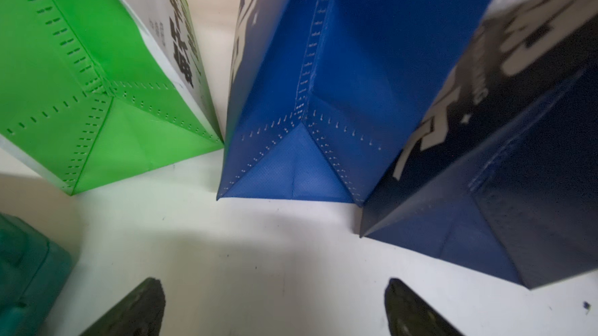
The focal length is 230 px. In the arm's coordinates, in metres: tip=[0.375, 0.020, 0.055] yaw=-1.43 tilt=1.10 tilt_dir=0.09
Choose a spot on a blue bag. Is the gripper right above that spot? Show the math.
Blue bag: pixel (318, 100)
Going straight down, the gripper lands at: (267, 302)
Offset right in the image ≈ 0.021 m
Offset up in the image ≈ 0.079 m
Image right, in the arm's axes = (cos(yaw), sin(yaw)) = (cos(-1.43), sin(-1.43)) = (0.140, -0.990)
Image up, in the arm's axes = (-sin(yaw), cos(yaw)) = (0.990, 0.140)
Move = offset right × image right + offset up × image up = 0.021 × (0.140, -0.990) + 0.079 × (0.990, 0.140) = (0.081, -0.010) m
Target = tip + move = (0.375, 0.020) + (0.081, -0.010) = (0.456, 0.010) m
Distance to move = √(0.081² + (-0.010)²) = 0.082 m
Lined up (within 0.02 m)? 0.082 ≥ 0.02, so no
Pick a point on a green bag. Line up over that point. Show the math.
Green bag: pixel (56, 83)
Going straight down, the gripper lands at: (267, 302)
Offset right in the image ≈ -0.106 m
Offset up in the image ≈ 0.077 m
Image right, in the arm's axes = (cos(yaw), sin(yaw)) = (cos(-1.43), sin(-1.43)) = (0.140, -0.990)
Image up, in the arm's axes = (-sin(yaw), cos(yaw)) = (0.990, 0.140)
Move = offset right × image right + offset up × image up = -0.106 × (0.140, -0.990) + 0.077 × (0.990, 0.140) = (0.061, 0.116) m
Target = tip + move = (0.375, 0.020) + (0.061, 0.116) = (0.436, 0.136) m
Distance to move = √(0.061² + 0.116²) = 0.131 m
Already lined up (within 0.02 m)? 0.131 ≥ 0.02, so no
